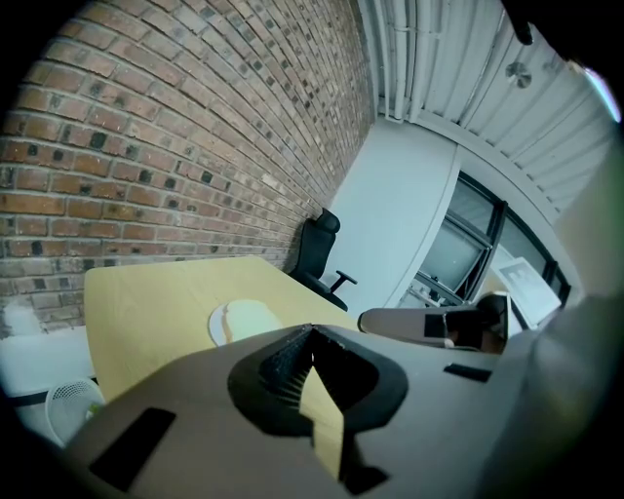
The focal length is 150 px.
**Question:** Which has more distance from the camera: the plate at (216,328) or point (411,256)?
**Answer:** I'd go with point (411,256).

**Question:** Can you tell how far the bread at (251,318) is from the camera (m)?
**Answer:** Close to 0.30 m.

**Question:** Tell me how far into the scene point (338,248) sits, measured from the camera. Answer in m.
**Answer:** The camera is 1.61 m from point (338,248).

**Question:** How far apart are point (309,211) and the bread at (251,318) in real space, point to point (m)?
**Answer:** That's roughly 1.12 m.

